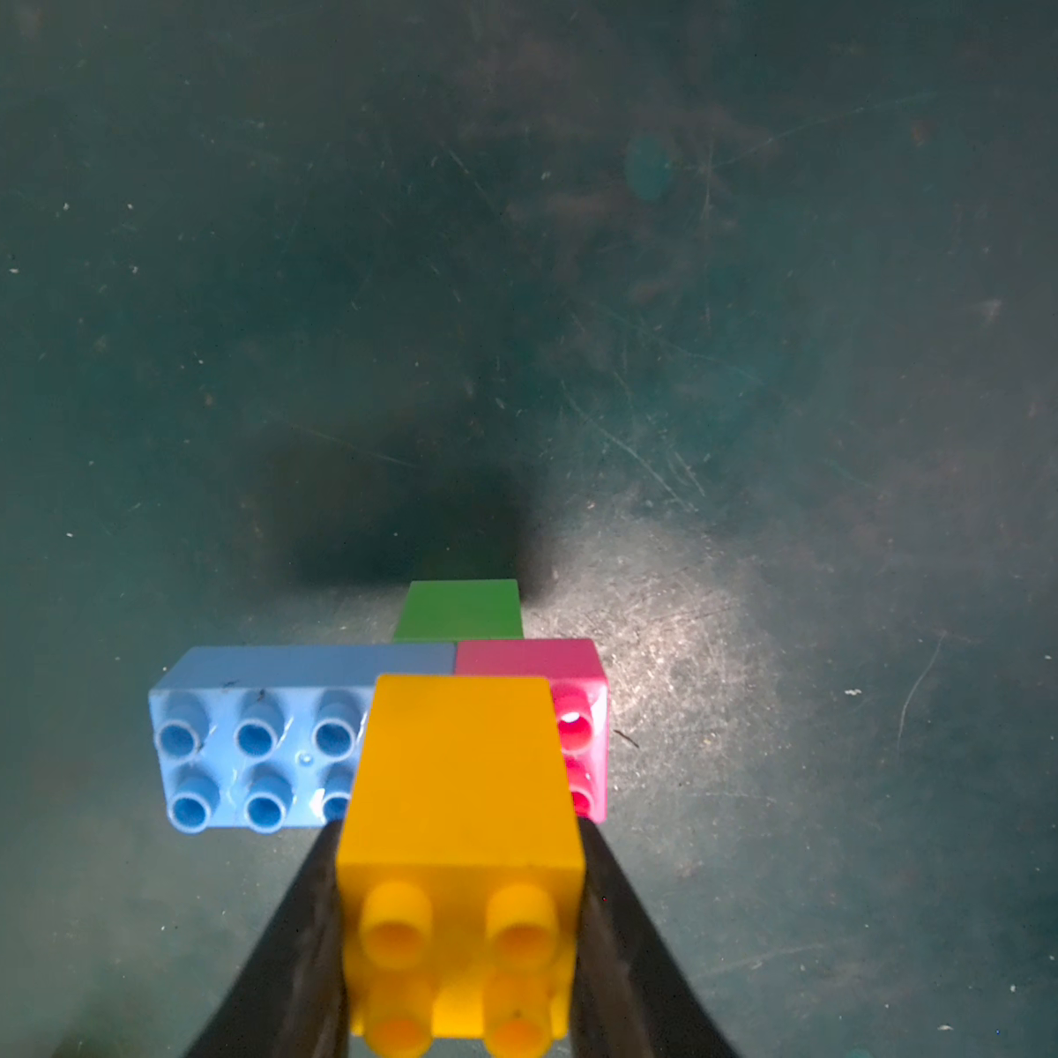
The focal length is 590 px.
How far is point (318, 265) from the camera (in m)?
0.164
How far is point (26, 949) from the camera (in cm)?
22.2
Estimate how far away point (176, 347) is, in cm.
17.2
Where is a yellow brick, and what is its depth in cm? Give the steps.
Location: (461, 846)
Opposite edges: (337, 866), (584, 866)
Span in the image = 584 - 337 = 247 px
Actual span ≈ 3.2 cm
Distance = focal length * actual span / span in the image = 590 * 3.2 / 247 = 7.6 cm
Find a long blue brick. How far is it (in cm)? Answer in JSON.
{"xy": [262, 714], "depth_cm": 12.1}
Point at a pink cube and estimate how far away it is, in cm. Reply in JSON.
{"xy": [562, 659], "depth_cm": 12.5}
